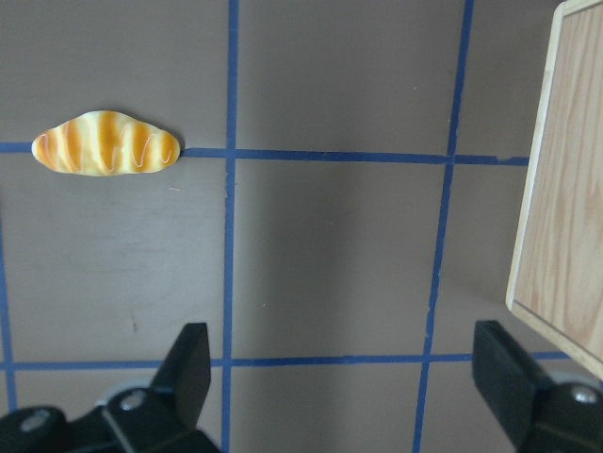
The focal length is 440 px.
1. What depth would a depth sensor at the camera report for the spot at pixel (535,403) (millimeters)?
106 millimetres.
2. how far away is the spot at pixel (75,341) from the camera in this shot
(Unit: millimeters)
486 millimetres.
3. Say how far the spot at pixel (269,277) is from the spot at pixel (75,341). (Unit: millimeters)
225 millimetres.
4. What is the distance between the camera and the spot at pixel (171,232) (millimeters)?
471 millimetres.
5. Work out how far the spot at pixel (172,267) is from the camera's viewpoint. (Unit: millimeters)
480 millimetres.
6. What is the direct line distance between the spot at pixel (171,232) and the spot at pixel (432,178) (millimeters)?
289 millimetres.
